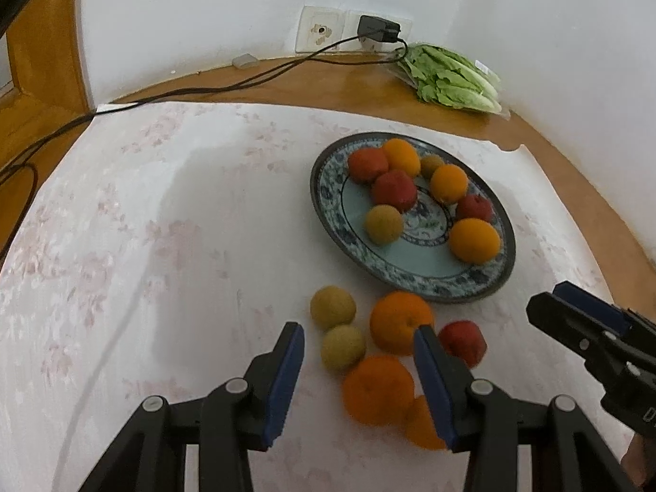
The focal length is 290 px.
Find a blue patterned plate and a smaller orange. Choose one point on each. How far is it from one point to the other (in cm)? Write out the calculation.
Blue patterned plate: pixel (420, 264), depth ≈ 20.1 cm
Smaller orange: pixel (449, 184), depth ≈ 22.5 cm
Offset in the image plane ≈ 7.1 cm
Depth offset = 22.5 - 20.1 = 2.4 cm
Total distance = √(offset in the image plane² + depth offset²) = √(7.1² + 2.4²) = 7.5 cm
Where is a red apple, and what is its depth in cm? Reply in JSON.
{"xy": [462, 339], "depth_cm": 15.1}
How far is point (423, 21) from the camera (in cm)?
48.1
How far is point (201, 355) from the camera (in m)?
0.13
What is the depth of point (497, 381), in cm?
16.8
